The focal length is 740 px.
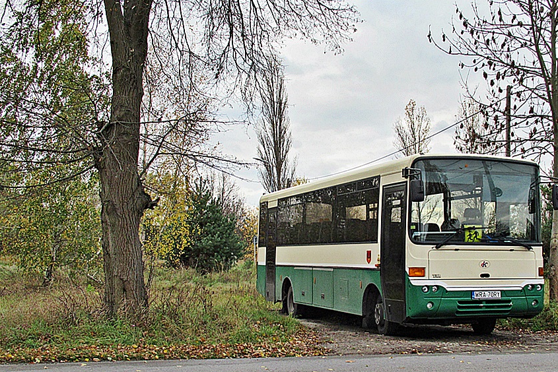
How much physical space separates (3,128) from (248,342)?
6.58 metres

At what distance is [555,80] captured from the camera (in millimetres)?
16434

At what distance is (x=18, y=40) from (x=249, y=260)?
3881 cm

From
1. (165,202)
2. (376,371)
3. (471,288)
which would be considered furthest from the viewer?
(165,202)

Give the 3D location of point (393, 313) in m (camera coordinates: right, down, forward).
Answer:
(2.19, 2.44, 13.99)

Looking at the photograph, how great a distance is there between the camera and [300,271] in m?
18.9

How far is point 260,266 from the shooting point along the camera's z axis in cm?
2227

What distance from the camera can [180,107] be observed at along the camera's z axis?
15.2 meters

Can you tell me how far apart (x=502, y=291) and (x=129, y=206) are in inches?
286

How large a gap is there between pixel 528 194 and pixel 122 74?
8135mm

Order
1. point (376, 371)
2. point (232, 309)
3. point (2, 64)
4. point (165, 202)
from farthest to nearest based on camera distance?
point (165, 202)
point (2, 64)
point (232, 309)
point (376, 371)

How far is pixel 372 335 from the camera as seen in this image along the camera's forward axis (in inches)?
583

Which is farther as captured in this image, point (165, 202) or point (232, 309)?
point (165, 202)

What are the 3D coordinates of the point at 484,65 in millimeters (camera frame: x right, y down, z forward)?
(4647, -2729, 16554)

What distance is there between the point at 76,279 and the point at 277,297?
6811 millimetres

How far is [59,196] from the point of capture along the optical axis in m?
23.0

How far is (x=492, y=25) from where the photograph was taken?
16.4 metres

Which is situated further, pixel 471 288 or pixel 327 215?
pixel 327 215

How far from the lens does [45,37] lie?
61.7 ft

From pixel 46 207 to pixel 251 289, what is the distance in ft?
24.8

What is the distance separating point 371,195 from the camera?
1501 centimetres

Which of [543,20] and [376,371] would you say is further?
[543,20]

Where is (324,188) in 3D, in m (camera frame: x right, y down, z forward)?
(1.08, 0.07, 17.51)
